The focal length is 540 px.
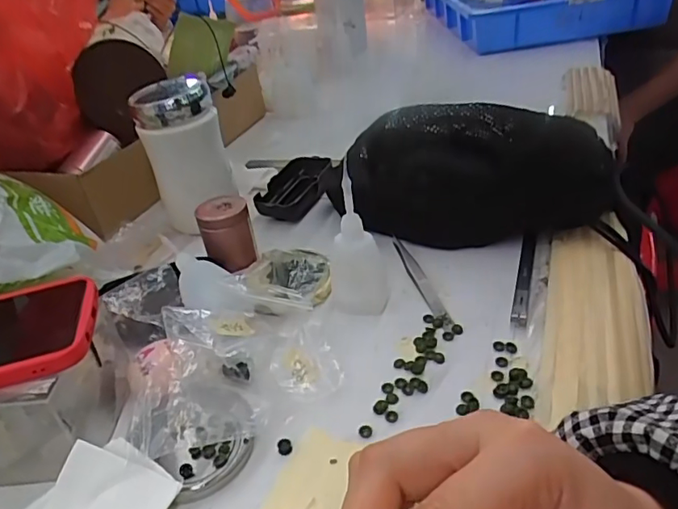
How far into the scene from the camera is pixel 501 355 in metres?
0.37

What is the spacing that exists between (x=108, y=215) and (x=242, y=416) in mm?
320

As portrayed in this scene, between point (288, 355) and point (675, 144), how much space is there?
1.09m

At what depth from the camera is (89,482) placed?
0.990 feet

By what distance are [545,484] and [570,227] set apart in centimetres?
35.9

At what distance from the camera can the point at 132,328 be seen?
40.9 cm

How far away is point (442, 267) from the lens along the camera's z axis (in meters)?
0.46

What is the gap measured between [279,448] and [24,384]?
0.15 meters

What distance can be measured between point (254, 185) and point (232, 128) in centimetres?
33.2

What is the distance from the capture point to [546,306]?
389 mm

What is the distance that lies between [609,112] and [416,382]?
1.728ft

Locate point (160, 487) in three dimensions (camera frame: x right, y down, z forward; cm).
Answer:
(-10.0, 13.0, 30.0)

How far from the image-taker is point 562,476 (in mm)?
162

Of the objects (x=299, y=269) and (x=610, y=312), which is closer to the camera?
(x=610, y=312)

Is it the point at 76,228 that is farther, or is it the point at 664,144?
the point at 664,144

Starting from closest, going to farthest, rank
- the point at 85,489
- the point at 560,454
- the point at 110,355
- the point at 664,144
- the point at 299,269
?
the point at 560,454, the point at 85,489, the point at 110,355, the point at 299,269, the point at 664,144

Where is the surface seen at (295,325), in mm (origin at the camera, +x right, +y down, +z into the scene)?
(-33, 55, 415)

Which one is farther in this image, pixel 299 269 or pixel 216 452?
pixel 299 269

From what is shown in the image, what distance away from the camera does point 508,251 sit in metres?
0.47

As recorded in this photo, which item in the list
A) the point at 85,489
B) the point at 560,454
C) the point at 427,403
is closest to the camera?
the point at 560,454

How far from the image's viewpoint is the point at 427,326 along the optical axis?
0.40m

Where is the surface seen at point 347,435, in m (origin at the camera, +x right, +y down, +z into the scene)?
(0.005, 0.111, 0.330)

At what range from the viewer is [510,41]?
98.1 cm
